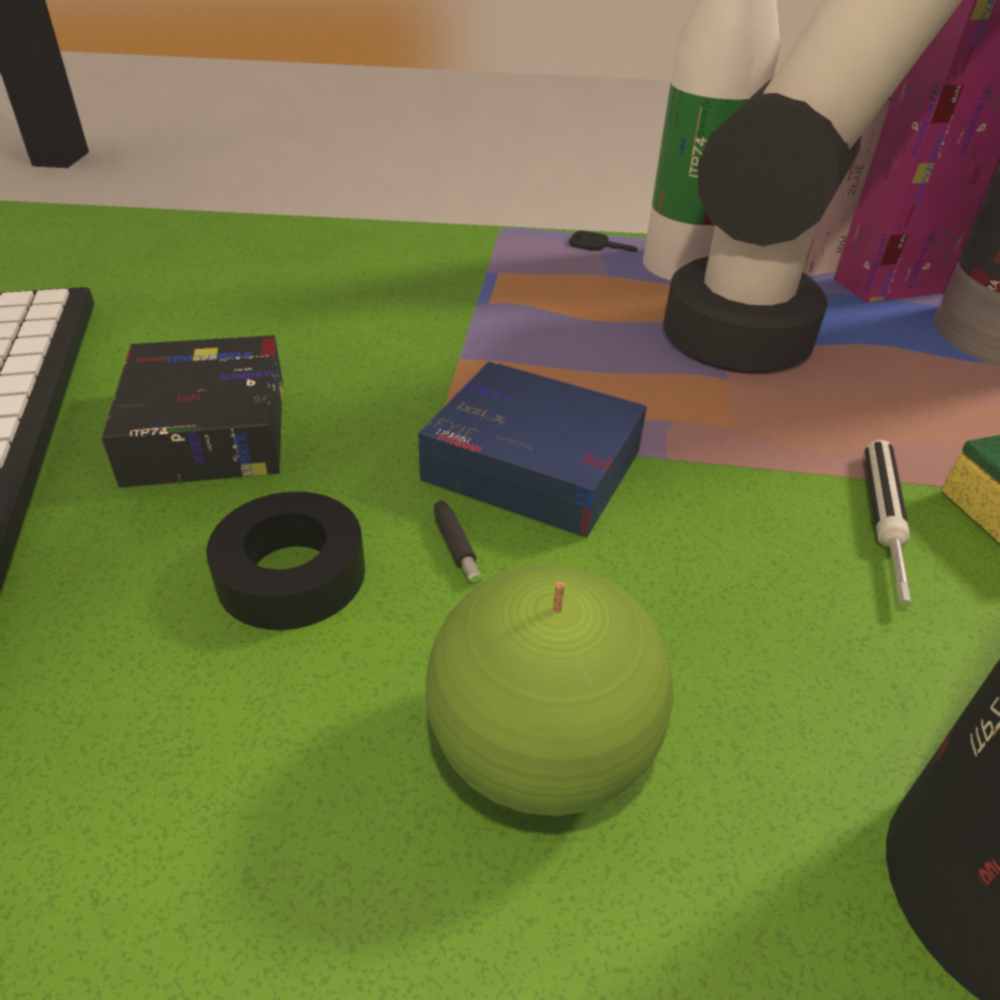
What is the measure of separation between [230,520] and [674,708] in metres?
0.187

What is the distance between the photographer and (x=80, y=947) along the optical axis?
221 mm

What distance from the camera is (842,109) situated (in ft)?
1.233

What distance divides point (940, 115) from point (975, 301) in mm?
106

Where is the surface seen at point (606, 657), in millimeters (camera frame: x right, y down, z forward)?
(29, 43, 220)

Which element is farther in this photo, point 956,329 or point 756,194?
point 956,329

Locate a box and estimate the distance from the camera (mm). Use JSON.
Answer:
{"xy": [532, 446], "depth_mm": 353}

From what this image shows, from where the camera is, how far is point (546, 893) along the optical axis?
0.775 ft

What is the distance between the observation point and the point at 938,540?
0.358 metres

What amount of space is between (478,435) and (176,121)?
395.3 centimetres

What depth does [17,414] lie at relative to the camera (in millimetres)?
380

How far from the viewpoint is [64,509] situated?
35.5 centimetres

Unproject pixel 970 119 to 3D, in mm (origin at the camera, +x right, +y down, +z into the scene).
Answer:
(270, -218, 464)

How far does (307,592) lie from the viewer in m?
0.298

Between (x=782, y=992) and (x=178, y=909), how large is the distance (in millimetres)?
169

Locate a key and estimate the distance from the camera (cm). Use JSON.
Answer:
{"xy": [596, 242], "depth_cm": 58.4}

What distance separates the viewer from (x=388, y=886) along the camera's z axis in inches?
9.31

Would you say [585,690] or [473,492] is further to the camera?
[473,492]

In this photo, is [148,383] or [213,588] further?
[148,383]
